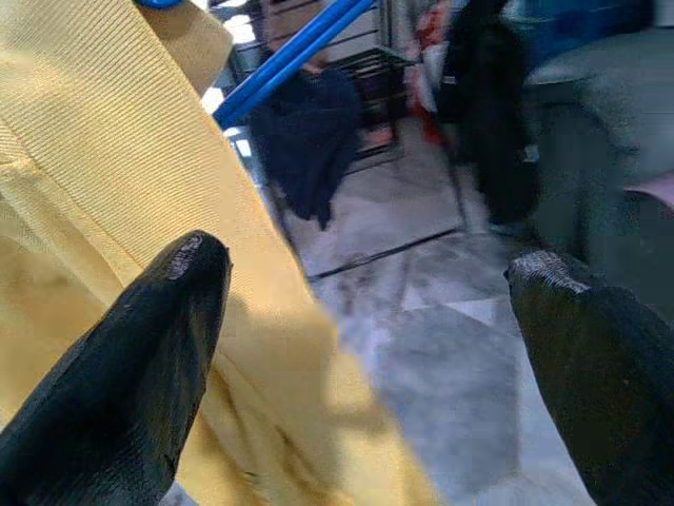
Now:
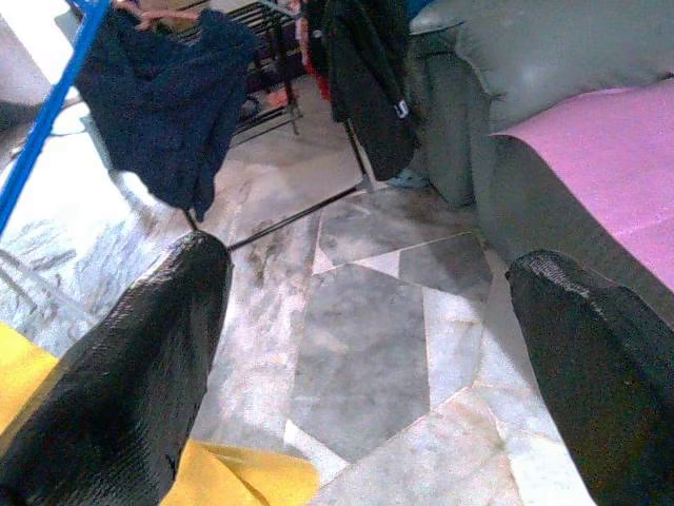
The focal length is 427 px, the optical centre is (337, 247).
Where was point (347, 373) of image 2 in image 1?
[430, 417]
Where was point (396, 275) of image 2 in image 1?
[490, 324]
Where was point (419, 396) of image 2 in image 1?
[506, 455]
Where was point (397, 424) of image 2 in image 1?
[482, 481]
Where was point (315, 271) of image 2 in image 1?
[405, 308]
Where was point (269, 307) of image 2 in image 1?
[355, 338]
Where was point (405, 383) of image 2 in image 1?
[493, 438]
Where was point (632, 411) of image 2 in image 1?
on the gripper
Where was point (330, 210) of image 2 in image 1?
[424, 249]
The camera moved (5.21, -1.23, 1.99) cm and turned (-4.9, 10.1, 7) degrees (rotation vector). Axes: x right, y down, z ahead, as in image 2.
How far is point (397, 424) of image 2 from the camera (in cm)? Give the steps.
Match in image 1: (482, 481)
Lens distortion: small
With the camera's turn undone = (482, 481) rotated by (4.9, -10.1, -7) degrees = (421, 413)
Shift in x = 421 - 397 = 24 px
Pixels from centre = 421 - 337 = 84 px
Depth = (focal length * move right - pixels from centre * move ahead) / shift = (427 * 5.21 - 84 * 1.99) / 24 = (2224.67 - 167.16) / 24 = 2057.51 / 24 = 85.7 cm
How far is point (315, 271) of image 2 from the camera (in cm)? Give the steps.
Match in image 1: (405, 308)
Lens distortion: small
With the camera's turn undone = (405, 308) rotated by (4.9, -10.1, -7) degrees = (334, 267)
Shift in x = 334 - 315 = 19 px
Pixels from centre = 334 - 337 = -3 px
Depth = (focal length * move right - pixels from centre * move ahead) / shift = (427 * 5.21 - (-3) * 1.99) / 19 = (2224.67 - (-5.97)) / 19 = 2230.64 / 19 = 117.4 cm
